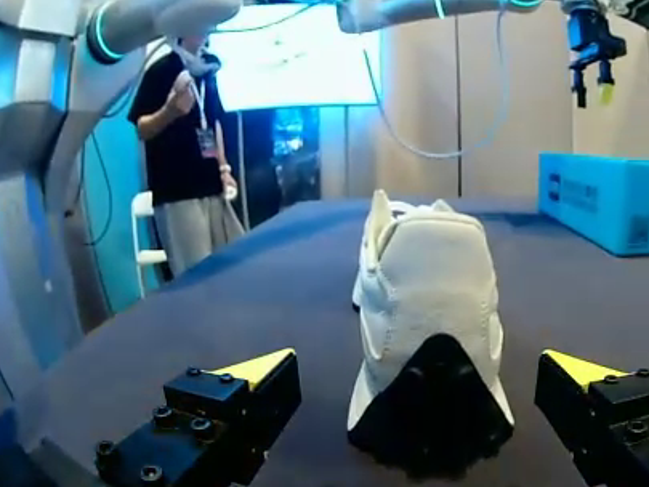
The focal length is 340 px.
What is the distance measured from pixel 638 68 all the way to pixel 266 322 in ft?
8.132

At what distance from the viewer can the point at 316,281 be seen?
410 mm

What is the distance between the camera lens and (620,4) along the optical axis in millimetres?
2494

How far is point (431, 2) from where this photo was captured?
0.560 meters

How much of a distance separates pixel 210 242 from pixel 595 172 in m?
1.309

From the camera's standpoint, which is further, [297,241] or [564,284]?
[297,241]

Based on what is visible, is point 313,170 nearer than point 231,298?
No

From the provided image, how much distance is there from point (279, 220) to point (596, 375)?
2.521 feet

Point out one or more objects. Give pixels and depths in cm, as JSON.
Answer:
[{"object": "shoe", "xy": [431, 305], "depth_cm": 12.3}]

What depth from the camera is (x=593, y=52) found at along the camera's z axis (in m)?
0.367

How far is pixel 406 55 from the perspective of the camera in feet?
5.977

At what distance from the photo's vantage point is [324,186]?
2.244 meters

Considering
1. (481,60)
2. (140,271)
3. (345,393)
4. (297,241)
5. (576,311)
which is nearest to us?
(345,393)

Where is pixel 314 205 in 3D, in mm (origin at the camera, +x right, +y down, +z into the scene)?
(-29, -106, 961)

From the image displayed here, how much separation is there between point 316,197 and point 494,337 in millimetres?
2215

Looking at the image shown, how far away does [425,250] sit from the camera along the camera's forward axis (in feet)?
0.417

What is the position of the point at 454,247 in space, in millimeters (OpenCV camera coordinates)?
(50, 2, 123)

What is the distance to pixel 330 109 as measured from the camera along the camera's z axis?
6.798ft
